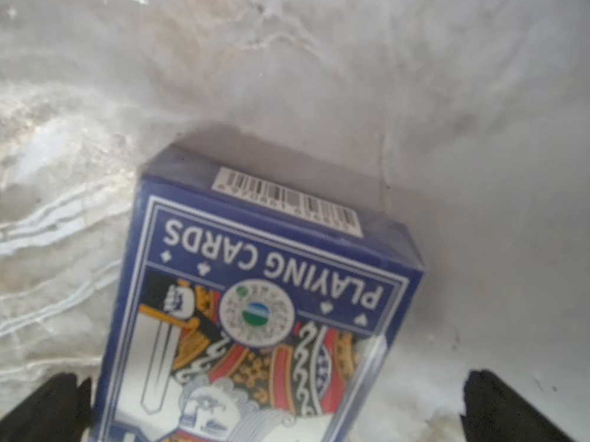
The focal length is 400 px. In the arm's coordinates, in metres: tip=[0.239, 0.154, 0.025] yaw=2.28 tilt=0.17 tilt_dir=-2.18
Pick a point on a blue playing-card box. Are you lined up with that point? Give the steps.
Blue playing-card box: at (255, 334)
Going straight down, the gripper lands at: (277, 391)
Gap right in the picture: about -0.004 m
Gap up in the picture: about 0.018 m
Picture right, in the arm's axes = (cos(yaw), sin(yaw)) = (cos(2.28), sin(2.28)) = (-0.651, 0.759)
Picture up, in the arm's axes = (-sin(yaw), cos(yaw)) = (-0.759, -0.651)
Move = gap right * picture right + gap up * picture up = -0.004 * (-0.651, 0.759) + 0.018 * (-0.759, -0.651) = (-0.011, -0.015) m
Goal = tip + move = (0.239, 0.154) + (-0.011, -0.015) = (0.228, 0.139) m
Length of the move = sqrt((-0.011)^2 + (-0.015)^2) = 0.019 m
Lined up (within 0.02 m)? 0.019 < 0.02, so yes
